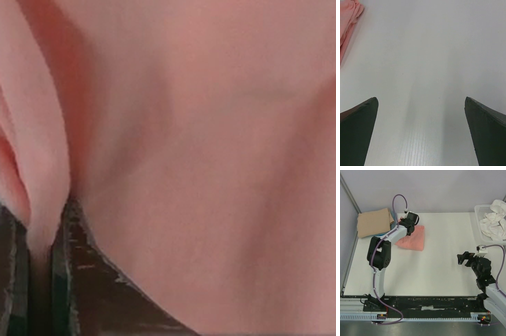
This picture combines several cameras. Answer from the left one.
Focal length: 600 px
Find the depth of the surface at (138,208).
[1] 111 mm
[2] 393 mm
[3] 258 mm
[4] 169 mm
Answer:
[4] 169 mm
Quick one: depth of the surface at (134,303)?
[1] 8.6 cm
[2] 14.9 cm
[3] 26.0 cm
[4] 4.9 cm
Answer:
[1] 8.6 cm
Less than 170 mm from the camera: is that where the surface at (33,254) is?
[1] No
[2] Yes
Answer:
[2] Yes
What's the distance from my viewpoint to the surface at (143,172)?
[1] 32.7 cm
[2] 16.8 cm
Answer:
[2] 16.8 cm
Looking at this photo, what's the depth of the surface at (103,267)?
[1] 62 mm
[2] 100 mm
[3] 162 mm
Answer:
[2] 100 mm
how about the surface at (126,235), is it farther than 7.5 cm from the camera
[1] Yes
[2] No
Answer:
[1] Yes
